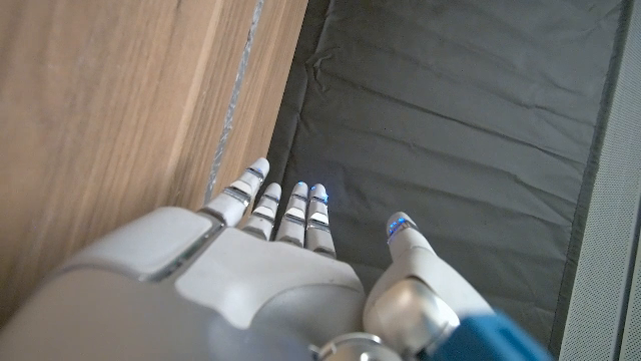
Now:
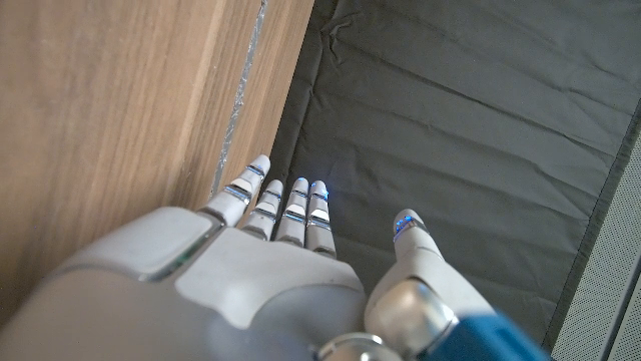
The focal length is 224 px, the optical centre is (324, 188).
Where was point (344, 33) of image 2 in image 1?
[326, 65]
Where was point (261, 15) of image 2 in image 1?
[248, 49]
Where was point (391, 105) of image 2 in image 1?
[374, 127]
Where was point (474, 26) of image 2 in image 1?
[443, 55]
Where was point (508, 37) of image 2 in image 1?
[474, 63]
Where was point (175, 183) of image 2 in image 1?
[165, 200]
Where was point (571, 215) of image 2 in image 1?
[554, 221]
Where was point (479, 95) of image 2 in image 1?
[454, 114]
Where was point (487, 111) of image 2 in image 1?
[463, 128]
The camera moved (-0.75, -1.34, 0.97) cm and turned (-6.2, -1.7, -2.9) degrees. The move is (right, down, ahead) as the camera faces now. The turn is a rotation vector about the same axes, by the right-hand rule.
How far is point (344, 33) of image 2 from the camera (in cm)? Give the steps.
Match in image 1: (326, 65)
Lens distortion: small, but non-square pixels can throw off triangulation
Depth by eye ≈ 49.6 cm
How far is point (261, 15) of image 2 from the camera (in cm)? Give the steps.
Match in image 1: (248, 49)
Lens distortion: small, but non-square pixels can throw off triangulation
Depth by eye ≈ 24.2 cm
